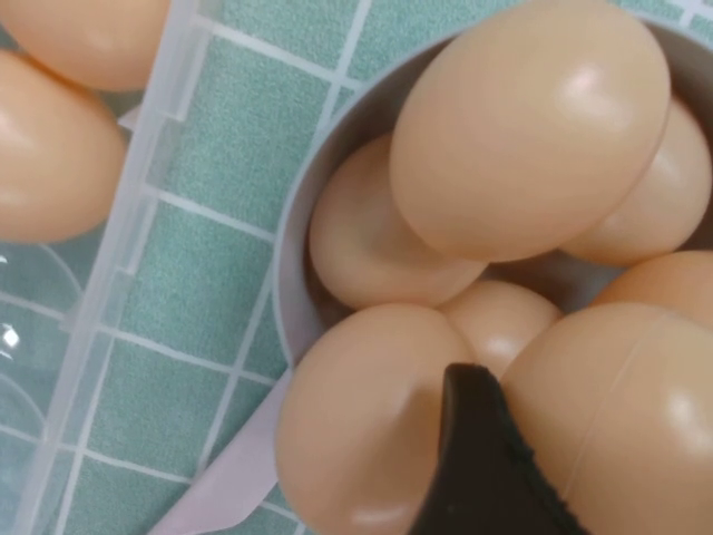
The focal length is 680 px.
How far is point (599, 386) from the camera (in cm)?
9.8
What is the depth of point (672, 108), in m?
0.146
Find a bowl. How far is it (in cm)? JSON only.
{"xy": [305, 311], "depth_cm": 16.7}
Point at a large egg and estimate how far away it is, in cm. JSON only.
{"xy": [528, 130], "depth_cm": 10.7}
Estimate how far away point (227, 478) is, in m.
0.224
